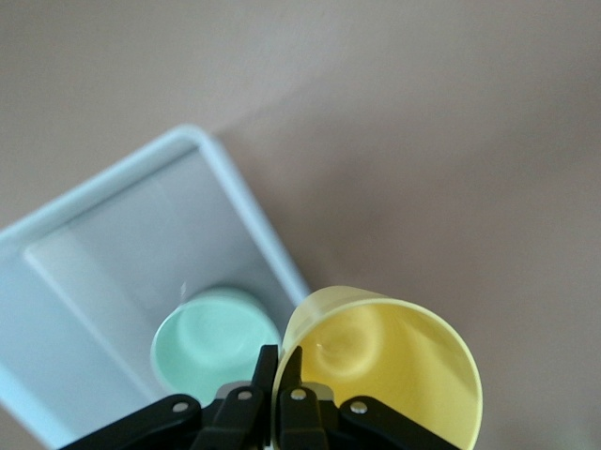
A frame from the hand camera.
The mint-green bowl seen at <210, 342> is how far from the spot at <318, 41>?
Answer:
Going straight from the spot at <318, 41> to the mint-green bowl seen at <210, 342> covers 31.8 cm.
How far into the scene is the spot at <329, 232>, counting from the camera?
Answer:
The spot at <329, 232> lies at roughly 36.9 cm from the camera.
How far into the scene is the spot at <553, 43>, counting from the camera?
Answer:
Along the camera's viewing axis, the spot at <553, 43> is 33.4 cm out.
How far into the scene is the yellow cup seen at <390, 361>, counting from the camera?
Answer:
The distance between the lens and the yellow cup seen at <390, 361> is 19.4 cm.
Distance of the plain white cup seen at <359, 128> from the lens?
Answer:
No plain white cup in view, so I can't say.
